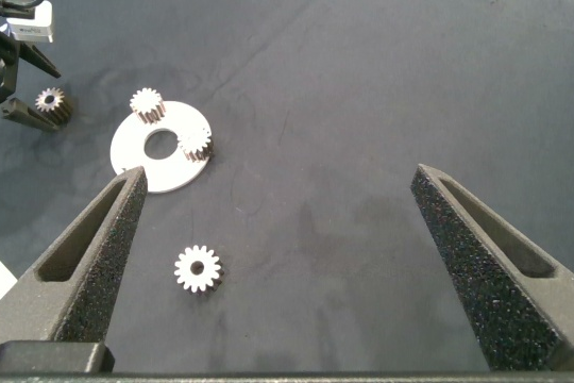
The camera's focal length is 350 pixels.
Q1. Based on the image, is the small ridged gear seen at (148, 106) more than 1.9 centimeters across?
a) No
b) Yes
A1. b) Yes

Q2. When the small ridged gear seen at (148, 106) is moved to the smaller gear seen at (53, 104), does it go right or left in the photo?
a) right
b) left
A2. b) left

Q3. With the white disc as reference, select right or left: where is the smaller gear seen at (53, 104) in the image?
a) right
b) left
A3. b) left

